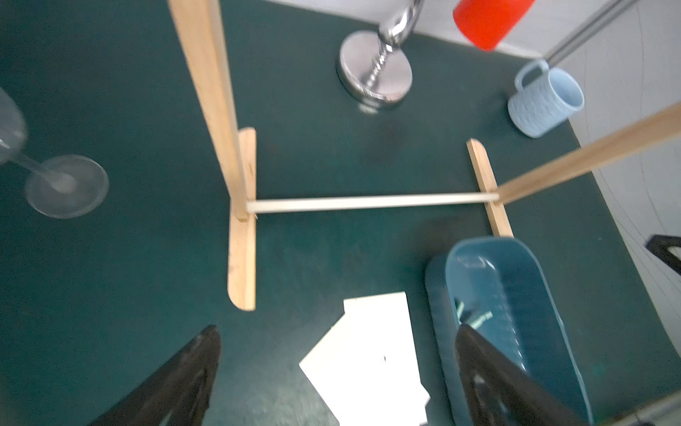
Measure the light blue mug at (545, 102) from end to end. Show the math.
Actual span ≈ 14.2 cm
Endpoints: (522, 67), (559, 123)
Span in pixels = √((559 − 522)² + (123 − 67)²) = 67 px
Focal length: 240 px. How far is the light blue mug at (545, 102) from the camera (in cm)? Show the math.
Depth = focal length × actual span / span in pixels = 240 × 14.2 / 67 = 50.9 cm
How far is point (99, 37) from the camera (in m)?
0.324
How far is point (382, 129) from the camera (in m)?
0.416
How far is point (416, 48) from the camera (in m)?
0.506
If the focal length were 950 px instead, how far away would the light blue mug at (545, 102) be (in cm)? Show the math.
Depth = focal length × actual span / span in pixels = 950 × 14.2 / 67 = 201.3 cm
